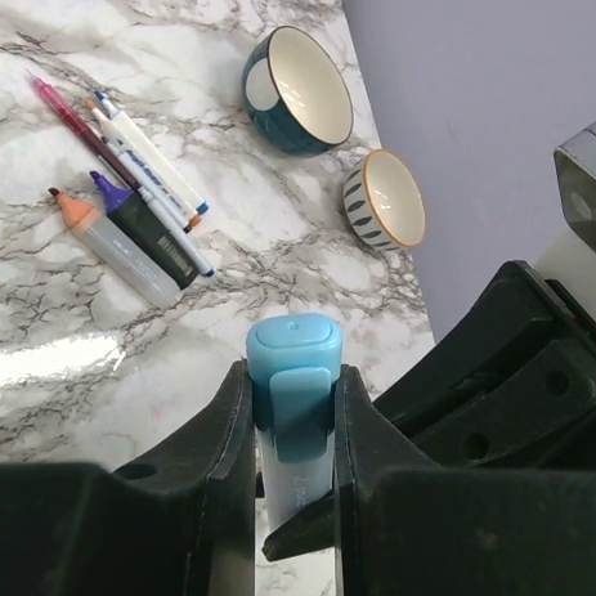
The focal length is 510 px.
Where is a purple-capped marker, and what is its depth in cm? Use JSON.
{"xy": [146, 232], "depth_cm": 34.9}
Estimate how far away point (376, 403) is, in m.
0.186
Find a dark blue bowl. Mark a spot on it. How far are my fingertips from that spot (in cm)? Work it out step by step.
Where the fingertips would meet: at (301, 378), depth ~ 14.9 cm
Dark blue bowl: at (298, 90), depth ~ 45.1 cm
Forward = object depth - fingertip depth = 45.1 - 14.9 = 30.2 cm
Right of the fingertips ~ -1.6 cm
Down from the fingertips ~ -22.0 cm
Total distance = sqrt(forward**2 + right**2 + down**2) = sqrt(30.2**2 + (-1.6)**2 + (-22.0)**2) = 37.4 cm
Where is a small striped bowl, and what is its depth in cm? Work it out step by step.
Location: (386, 197)
Edges: (373, 150), (391, 248)
Size in pixels = sqrt((391 - 373)**2 + (248 - 150)**2) = 100 px
True size ~ 10.7 cm
Depth = focal length * true size / size in pixels = 510 * 10.7 / 100 = 54.6 cm
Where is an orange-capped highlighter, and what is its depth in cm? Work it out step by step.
Location: (113, 245)
Edges: (50, 188), (172, 303)
Size in pixels = sqrt((172 - 50)**2 + (303 - 188)**2) = 168 px
True size ~ 10.5 cm
Depth = focal length * true size / size in pixels = 510 * 10.5 / 168 = 31.9 cm
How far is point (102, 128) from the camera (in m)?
0.355
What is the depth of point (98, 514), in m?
0.033
